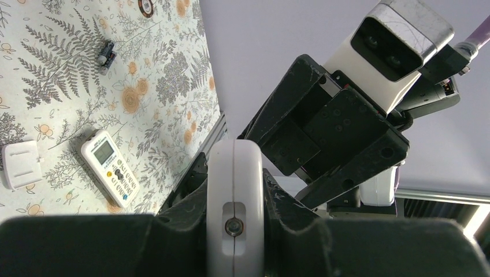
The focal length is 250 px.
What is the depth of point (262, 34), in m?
0.697
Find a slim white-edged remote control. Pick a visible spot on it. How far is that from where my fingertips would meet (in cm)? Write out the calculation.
Where the fingertips would meet: at (242, 172), depth ≈ 14.9 cm
Slim white-edged remote control: at (101, 154), depth ≈ 34.6 cm
Forward = object depth - fingertip depth = 34.6 - 14.9 = 19.7 cm
Right of the fingertips ≈ -20.1 cm
Down from the fingertips ≈ 0.0 cm
Total distance = √(forward² + right² + down²) = √(19.7² + (-20.1)² + 0.0²) = 28.1 cm
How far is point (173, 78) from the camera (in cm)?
55.5
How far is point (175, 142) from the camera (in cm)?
57.8
